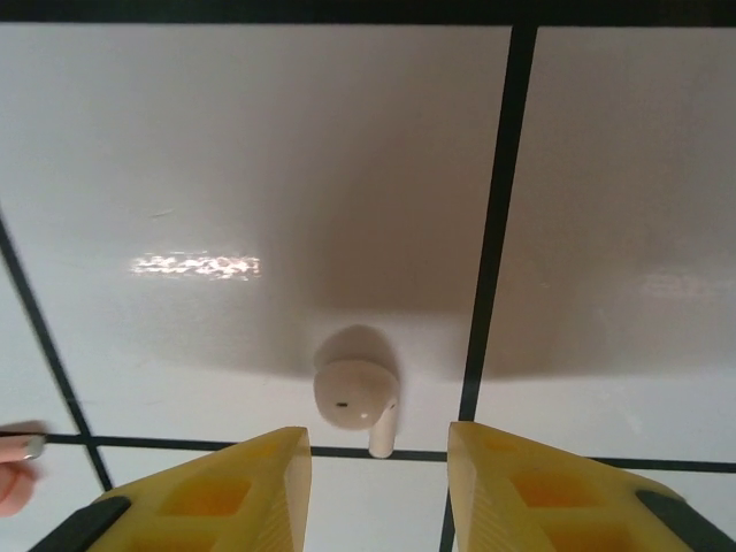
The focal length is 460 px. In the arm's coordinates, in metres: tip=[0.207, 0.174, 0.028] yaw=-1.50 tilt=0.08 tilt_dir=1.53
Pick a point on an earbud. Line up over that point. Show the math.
Earbud: at (357, 391)
Going straight down, the gripper lands at: (379, 423)
Offset right in the picture ≈ -0.005 m
Offset up in the picture ≈ 0.008 m
Picture right, in the arm's axes = (cos(yaw), sin(yaw)) = (cos(-1.50), sin(-1.50)) = (0.071, -0.997)
Picture up, in the arm's axes = (-sin(yaw), cos(yaw)) = (0.997, 0.071)
Move = offset right · picture right + offset up · picture up = -0.005 · (0.071, -0.997) + 0.008 · (0.997, 0.071) = (0.008, 0.006) m
Target = tip + move = (0.207, 0.174) + (0.008, 0.006) = (0.215, 0.180) m
Distance to move = √(0.008² + 0.006²) = 0.010 m
Lined up already (within 0.02 m)? 0.010 < 0.02, so yes
